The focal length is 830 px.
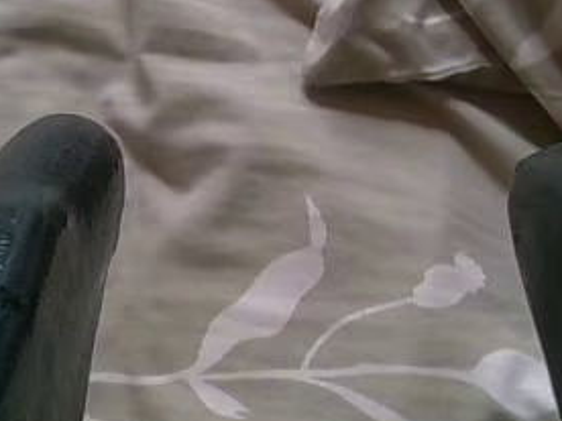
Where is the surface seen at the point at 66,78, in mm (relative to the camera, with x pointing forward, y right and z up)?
(323, -88, 53)

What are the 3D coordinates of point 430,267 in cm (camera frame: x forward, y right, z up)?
(29.4, 5.2, -2.0)

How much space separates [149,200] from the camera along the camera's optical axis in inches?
12.03

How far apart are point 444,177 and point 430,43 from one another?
0.173ft

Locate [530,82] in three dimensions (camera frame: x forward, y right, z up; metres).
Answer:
(0.304, 0.092, 0.048)

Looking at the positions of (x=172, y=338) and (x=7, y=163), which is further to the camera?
(x=172, y=338)

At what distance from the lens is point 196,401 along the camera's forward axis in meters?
0.278

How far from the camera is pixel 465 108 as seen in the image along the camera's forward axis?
1.039ft

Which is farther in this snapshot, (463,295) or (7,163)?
(463,295)

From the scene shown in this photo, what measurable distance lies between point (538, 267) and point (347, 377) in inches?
7.40

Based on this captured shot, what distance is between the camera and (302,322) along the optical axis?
287 mm

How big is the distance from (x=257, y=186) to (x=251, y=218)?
1.3cm

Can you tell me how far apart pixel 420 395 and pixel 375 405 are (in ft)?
0.050

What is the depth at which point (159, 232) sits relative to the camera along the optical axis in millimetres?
300

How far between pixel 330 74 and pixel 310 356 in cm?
10.8

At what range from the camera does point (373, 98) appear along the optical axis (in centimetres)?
31.9

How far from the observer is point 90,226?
3.34 inches

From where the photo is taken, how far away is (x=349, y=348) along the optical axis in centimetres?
28.3

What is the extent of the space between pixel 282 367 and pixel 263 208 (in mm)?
57

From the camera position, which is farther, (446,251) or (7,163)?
(446,251)

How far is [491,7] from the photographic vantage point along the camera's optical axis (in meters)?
0.303
